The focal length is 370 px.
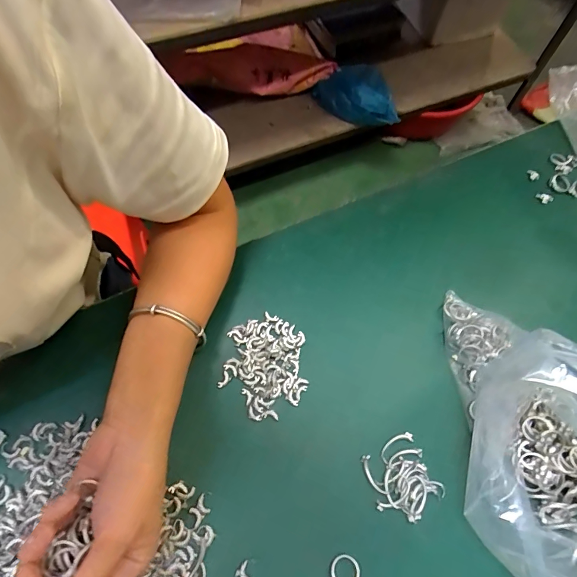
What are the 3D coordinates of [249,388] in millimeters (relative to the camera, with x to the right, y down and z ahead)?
(-33, 86, 321)

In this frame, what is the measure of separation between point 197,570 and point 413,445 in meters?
0.189

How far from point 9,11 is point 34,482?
303 mm

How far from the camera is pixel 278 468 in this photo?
11.78 inches

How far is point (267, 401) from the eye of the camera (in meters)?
0.317

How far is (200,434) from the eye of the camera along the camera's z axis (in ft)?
1.002

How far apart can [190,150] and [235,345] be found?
6.63 inches

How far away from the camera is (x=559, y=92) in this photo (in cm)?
43.6

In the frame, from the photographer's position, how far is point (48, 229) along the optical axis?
225 millimetres

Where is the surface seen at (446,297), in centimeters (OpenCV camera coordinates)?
(15.3, 0.9, 36.2)

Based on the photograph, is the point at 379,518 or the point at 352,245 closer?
the point at 379,518

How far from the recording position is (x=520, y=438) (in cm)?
30.4

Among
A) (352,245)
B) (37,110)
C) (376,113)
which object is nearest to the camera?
(37,110)

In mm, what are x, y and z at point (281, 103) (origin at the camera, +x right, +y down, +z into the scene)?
(-20, -505, 1015)

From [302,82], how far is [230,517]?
1091 mm

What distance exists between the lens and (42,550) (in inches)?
7.94

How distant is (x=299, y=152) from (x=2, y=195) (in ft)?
3.311

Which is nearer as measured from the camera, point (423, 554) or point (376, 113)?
point (423, 554)

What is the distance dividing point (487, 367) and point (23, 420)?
1.277 ft

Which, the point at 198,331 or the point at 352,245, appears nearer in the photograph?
the point at 198,331

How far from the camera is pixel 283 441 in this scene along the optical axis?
0.307m

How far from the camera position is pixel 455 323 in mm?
345

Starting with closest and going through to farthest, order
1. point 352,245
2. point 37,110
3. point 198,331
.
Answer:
point 37,110 < point 198,331 < point 352,245
